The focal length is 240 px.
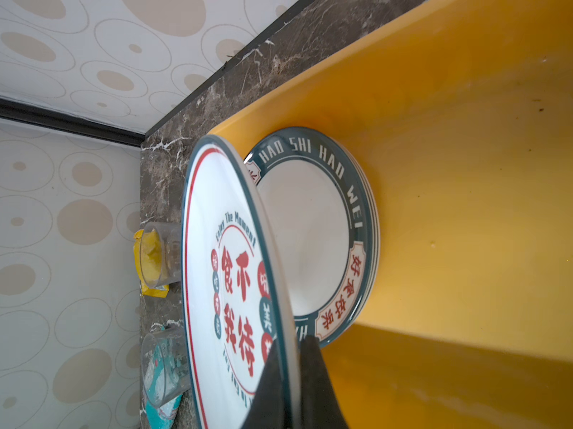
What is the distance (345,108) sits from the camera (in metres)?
0.21

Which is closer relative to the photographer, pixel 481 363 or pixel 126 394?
pixel 481 363

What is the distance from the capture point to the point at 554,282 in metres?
0.14

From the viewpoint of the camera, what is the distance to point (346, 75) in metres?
0.17

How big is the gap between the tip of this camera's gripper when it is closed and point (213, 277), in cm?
10.9

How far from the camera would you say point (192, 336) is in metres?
0.22

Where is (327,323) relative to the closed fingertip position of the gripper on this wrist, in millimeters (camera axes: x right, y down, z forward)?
(32, 34, 104)

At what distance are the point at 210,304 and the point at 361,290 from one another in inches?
4.68

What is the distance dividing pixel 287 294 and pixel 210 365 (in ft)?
0.56

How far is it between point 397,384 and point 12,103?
0.80 meters

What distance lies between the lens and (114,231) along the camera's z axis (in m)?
0.65

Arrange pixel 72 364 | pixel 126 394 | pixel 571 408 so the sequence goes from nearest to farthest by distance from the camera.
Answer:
pixel 571 408 < pixel 72 364 < pixel 126 394

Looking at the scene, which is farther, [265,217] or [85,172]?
[85,172]

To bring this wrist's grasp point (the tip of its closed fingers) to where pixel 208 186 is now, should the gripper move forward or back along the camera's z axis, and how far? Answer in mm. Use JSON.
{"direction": "forward", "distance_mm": 75}

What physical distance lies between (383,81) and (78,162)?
722mm

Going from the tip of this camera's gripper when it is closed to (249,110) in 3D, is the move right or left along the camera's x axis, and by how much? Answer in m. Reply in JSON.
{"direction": "left", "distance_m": 0.037}

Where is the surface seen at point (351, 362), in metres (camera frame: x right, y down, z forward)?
(0.060, 0.126, 0.218)

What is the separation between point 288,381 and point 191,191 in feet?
0.52

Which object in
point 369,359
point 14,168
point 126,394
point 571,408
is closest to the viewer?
point 571,408

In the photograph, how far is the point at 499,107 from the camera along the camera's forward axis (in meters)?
0.15

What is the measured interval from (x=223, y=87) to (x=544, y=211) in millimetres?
404

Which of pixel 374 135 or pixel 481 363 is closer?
pixel 481 363

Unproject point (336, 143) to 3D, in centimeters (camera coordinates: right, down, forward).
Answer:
(4.1, -5.4, 19.5)

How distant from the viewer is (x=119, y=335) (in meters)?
0.64

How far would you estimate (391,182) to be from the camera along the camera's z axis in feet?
0.66

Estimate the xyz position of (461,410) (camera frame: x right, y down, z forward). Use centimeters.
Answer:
(11.9, 12.5, 15.9)

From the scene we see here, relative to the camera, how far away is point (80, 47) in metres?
0.39
